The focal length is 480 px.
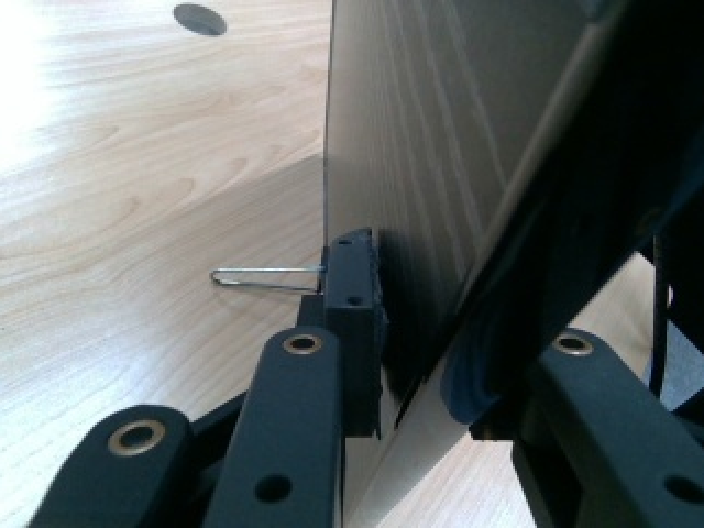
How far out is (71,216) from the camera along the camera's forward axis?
0.944 ft

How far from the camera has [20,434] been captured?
0.218m

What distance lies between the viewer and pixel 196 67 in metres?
0.411

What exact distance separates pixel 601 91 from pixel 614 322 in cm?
47.0

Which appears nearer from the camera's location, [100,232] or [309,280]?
[100,232]

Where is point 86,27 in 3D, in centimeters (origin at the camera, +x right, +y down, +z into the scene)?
(-21.4, -19.1, 38.5)

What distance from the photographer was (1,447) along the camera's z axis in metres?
0.213

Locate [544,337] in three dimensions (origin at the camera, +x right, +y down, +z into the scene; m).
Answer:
(0.025, 0.010, 0.062)

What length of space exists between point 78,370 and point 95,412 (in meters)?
0.024

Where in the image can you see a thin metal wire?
[262, 278]

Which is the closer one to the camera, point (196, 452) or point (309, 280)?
point (196, 452)

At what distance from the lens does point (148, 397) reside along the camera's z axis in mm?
248

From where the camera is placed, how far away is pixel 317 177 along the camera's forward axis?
39.4 centimetres

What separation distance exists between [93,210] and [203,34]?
23.2 cm

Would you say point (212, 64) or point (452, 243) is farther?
point (212, 64)

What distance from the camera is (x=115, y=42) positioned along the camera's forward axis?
1.273 feet

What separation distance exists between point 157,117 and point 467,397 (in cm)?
35.4

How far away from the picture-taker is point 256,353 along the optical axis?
286 mm
